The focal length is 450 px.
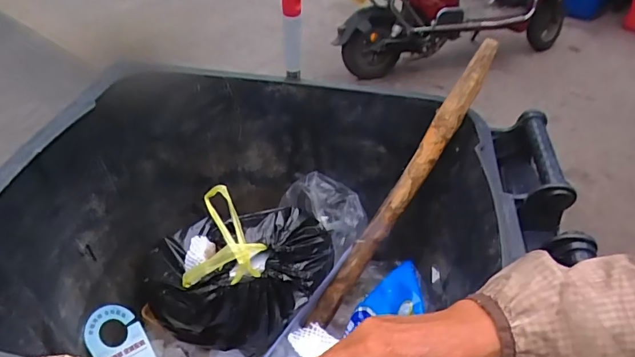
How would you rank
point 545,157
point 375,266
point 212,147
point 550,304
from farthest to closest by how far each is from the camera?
point 375,266 > point 212,147 > point 545,157 > point 550,304

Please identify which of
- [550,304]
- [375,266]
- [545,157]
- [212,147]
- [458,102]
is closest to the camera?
[550,304]

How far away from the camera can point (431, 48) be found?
8.182 feet

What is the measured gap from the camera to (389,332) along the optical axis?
1.028 ft

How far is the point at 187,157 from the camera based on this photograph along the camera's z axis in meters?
0.845

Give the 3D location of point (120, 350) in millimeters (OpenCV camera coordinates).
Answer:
(-297, 260, 673)

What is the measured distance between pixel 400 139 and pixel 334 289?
269 mm

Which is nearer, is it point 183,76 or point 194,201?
point 183,76

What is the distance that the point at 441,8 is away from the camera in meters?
2.316

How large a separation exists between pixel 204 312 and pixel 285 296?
113 millimetres

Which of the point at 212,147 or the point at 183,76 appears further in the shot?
the point at 212,147

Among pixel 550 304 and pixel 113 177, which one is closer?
pixel 550 304

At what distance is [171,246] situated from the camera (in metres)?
0.716

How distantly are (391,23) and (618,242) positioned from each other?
1392mm

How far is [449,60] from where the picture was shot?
100.56 inches

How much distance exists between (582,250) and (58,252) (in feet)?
2.060

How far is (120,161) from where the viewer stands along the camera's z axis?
70.6 centimetres

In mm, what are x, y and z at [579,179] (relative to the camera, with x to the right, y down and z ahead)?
(1154, 6, 1964)

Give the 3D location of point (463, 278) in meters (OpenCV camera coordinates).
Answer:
(0.190, 0.130, 0.583)

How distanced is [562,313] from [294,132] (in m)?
0.526

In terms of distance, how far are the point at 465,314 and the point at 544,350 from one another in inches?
2.16

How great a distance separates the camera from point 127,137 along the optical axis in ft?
2.360

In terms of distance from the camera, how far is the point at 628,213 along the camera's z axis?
1.919 m
